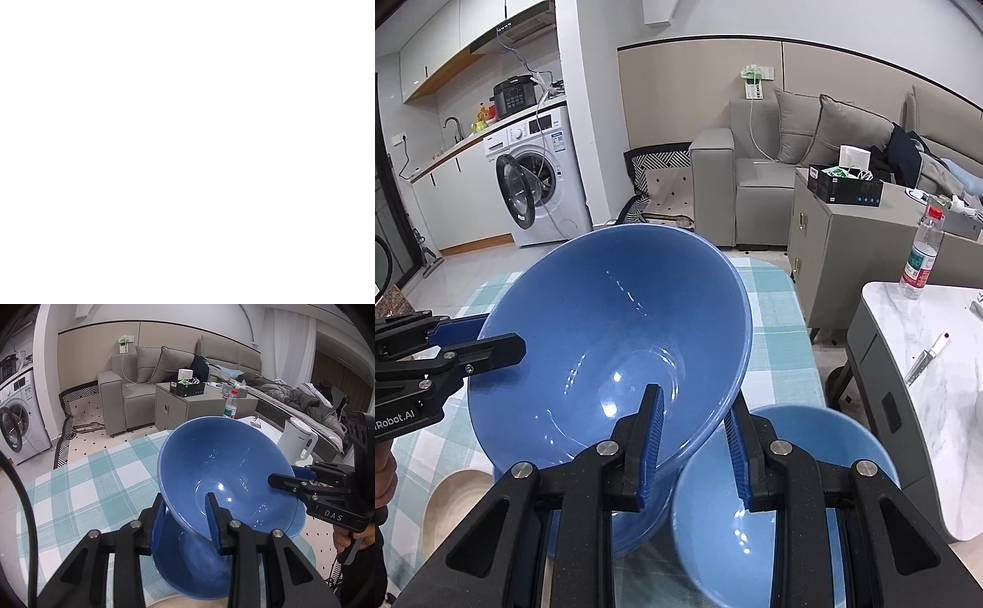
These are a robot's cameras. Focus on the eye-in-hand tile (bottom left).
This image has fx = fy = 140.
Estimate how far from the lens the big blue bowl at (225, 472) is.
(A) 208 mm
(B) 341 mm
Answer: (A)
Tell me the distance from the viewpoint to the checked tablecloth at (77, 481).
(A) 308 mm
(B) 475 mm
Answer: (A)
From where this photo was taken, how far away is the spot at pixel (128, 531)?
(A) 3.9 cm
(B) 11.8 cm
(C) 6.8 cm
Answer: (C)
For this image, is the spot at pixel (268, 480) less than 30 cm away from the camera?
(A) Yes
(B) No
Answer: (A)
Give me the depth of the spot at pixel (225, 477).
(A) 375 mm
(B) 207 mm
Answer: (B)
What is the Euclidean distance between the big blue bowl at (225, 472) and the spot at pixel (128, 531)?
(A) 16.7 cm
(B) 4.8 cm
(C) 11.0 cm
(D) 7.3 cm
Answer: (A)
